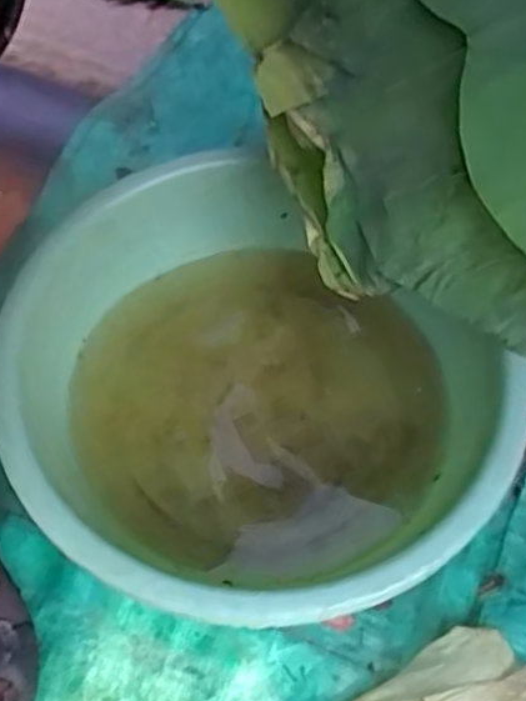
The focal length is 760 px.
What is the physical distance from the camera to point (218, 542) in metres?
0.532

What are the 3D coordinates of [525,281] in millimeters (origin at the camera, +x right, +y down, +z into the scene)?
(150, -38, 446)

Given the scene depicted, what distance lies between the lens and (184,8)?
83.9cm

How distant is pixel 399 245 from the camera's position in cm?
46.6

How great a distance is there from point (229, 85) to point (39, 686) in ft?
1.861

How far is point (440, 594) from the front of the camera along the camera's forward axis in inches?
19.93

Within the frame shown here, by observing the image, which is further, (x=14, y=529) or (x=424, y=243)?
(x=14, y=529)

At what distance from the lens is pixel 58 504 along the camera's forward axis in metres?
0.444

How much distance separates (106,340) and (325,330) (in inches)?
6.79

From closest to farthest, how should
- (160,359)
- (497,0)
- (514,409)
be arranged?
(497,0) → (514,409) → (160,359)

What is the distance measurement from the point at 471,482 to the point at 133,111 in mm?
471

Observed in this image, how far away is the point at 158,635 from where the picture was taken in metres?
0.501

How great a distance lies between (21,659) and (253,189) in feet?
1.241

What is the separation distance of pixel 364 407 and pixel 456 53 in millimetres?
260

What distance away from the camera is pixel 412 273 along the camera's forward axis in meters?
0.480

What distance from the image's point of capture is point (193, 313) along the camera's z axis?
62.4cm

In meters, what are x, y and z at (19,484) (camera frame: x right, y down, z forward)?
(-0.146, 0.081, 0.451)

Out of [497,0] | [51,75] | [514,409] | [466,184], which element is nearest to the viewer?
[497,0]

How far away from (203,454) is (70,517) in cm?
14.6

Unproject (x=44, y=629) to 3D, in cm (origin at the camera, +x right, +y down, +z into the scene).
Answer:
(-14.8, 19.0, 50.3)

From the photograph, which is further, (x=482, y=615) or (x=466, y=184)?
(x=482, y=615)

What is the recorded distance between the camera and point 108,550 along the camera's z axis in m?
0.431

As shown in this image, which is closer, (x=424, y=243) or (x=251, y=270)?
(x=424, y=243)
